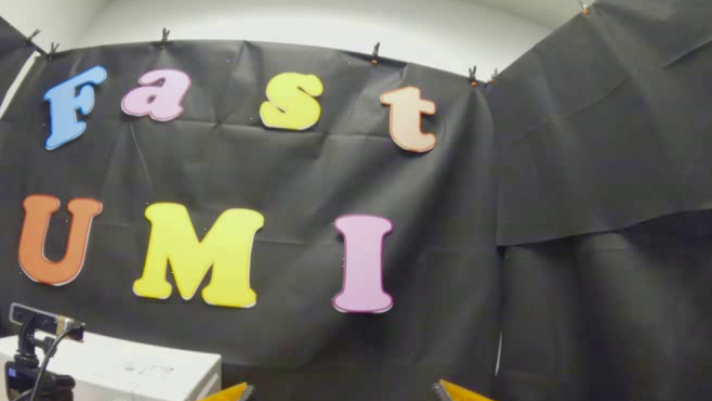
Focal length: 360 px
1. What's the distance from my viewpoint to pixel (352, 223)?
954 millimeters
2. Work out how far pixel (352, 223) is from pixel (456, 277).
344 millimeters
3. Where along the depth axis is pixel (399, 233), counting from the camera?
955 millimeters
